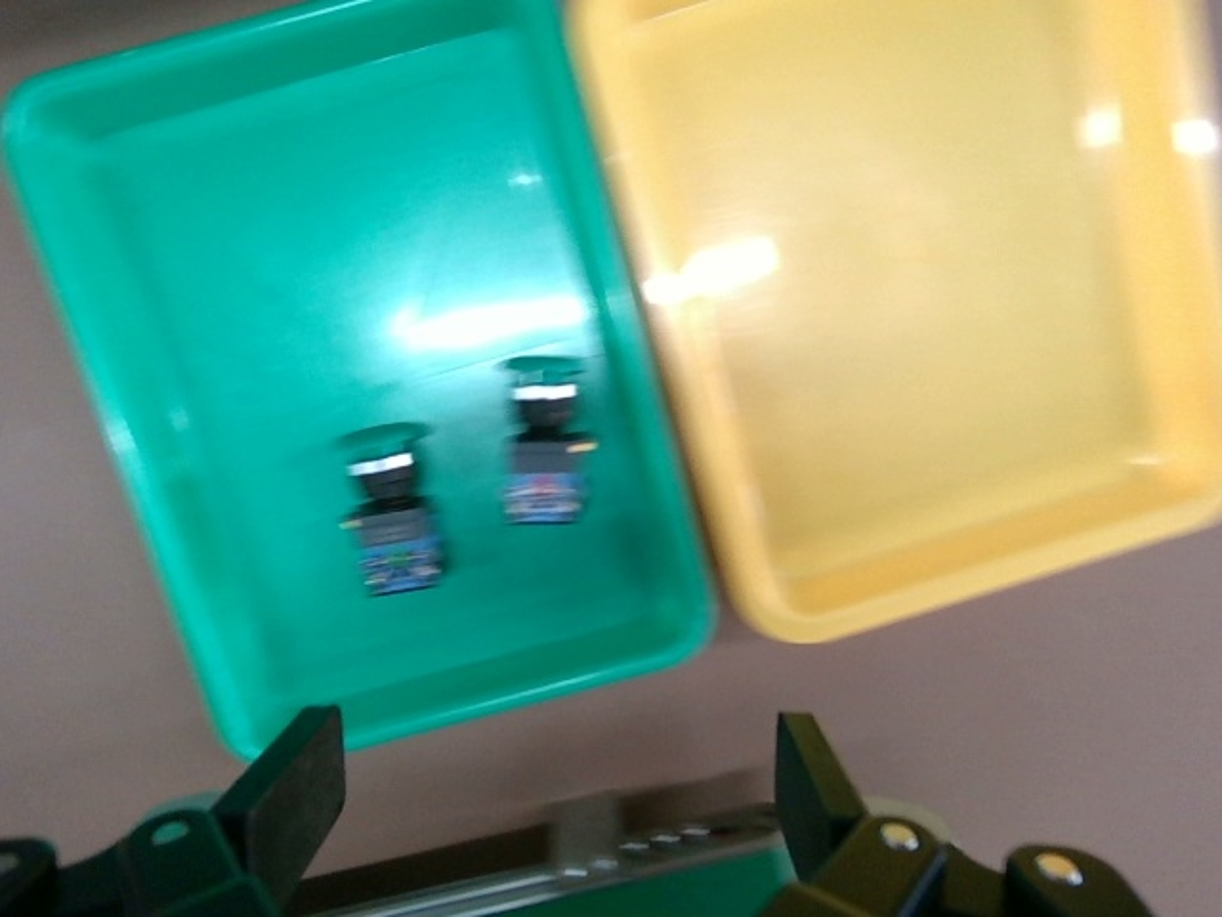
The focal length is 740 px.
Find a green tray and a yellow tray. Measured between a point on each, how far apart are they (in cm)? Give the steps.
Green tray: pixel (308, 214), depth: about 35.1 cm
Yellow tray: pixel (919, 220), depth: about 36.2 cm
Difference in the image plane: about 29.7 cm
Depth difference = 36.2 - 35.1 = 1.1 cm
Straight-line distance = sqrt(difference in the image plane^2 + depth difference^2) = sqrt(29.7^2 + 1.1^2) = 29.7 cm
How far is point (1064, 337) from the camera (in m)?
0.373
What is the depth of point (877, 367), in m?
0.372
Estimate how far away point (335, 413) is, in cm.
36.7
